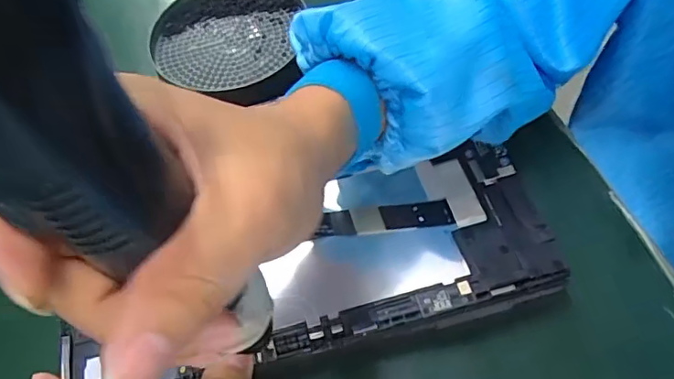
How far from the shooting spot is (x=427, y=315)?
0.25 metres

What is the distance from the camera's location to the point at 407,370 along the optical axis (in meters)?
0.26

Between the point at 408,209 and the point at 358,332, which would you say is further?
the point at 408,209

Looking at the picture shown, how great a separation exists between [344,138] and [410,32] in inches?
1.93

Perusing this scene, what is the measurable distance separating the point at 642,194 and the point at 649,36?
0.11m

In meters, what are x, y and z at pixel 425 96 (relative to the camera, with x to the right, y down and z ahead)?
(0.032, -0.034, 0.197)

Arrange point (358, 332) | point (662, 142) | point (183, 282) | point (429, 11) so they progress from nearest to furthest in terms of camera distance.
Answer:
point (183, 282), point (429, 11), point (358, 332), point (662, 142)

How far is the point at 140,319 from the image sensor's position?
0.400 ft

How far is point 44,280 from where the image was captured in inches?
4.62

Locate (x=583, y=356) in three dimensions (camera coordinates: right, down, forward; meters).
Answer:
(0.113, 0.076, 0.259)

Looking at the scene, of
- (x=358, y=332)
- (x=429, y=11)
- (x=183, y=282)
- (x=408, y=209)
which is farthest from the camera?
(x=408, y=209)

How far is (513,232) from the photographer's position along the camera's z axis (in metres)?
0.26

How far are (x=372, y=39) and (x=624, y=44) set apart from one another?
160mm

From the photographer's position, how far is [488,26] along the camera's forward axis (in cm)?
21.3

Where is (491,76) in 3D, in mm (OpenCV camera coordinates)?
(60, -44, 210)

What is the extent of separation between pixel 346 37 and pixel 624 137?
0.718 feet

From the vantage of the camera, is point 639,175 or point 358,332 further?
point 639,175

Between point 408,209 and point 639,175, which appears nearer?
point 408,209

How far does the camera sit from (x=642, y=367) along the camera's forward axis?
0.841 feet

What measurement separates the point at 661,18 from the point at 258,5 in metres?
0.25

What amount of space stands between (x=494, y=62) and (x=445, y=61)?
0.02 m

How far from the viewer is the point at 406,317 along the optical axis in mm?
248

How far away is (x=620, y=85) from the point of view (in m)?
0.30
